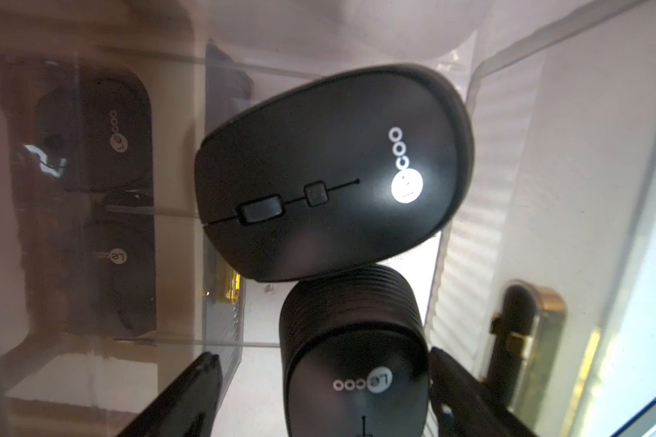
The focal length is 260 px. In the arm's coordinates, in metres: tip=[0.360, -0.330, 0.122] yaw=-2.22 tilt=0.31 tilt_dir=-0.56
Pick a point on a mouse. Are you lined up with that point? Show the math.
Mouse: at (354, 378)
Where the gripper would land: (321, 367)
Offset right in the image ≈ 0.012 m
Offset up in the image ≈ -0.002 m
Image right, in the arm's axes = (cos(yaw), sin(yaw)) = (cos(-2.22), sin(-2.22)) = (-0.605, -0.797)
Image up, in the arm's axes = (-sin(yaw), cos(yaw)) = (0.797, -0.605)
Move = offset right × image right + offset up × image up = 0.012 × (-0.605, -0.797) + (-0.002) × (0.797, -0.605) = (-0.009, -0.008) m
Target = tip + move = (0.360, -0.330) + (-0.009, -0.008) = (0.351, -0.338) m
Length of the move = √((-0.009)² + (-0.008)²) = 0.012 m
Lined up (within 0.02 m)? 0.012 < 0.02, so yes
